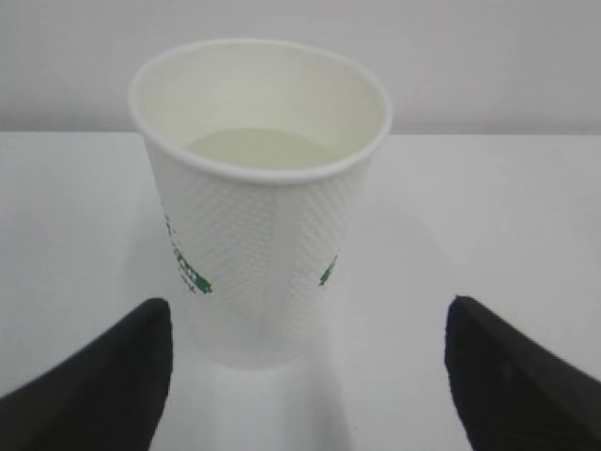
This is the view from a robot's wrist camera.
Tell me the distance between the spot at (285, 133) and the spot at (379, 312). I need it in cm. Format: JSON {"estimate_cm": 9.7}
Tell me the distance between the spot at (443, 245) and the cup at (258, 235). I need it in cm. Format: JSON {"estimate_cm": 16.6}
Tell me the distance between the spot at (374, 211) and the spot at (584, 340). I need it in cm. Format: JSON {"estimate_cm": 12.2}
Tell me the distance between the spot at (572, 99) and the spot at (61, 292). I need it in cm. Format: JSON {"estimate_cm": 38.7}
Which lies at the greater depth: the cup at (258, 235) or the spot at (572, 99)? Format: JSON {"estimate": "spot at (572, 99)"}
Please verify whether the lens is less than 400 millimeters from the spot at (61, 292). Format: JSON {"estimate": true}
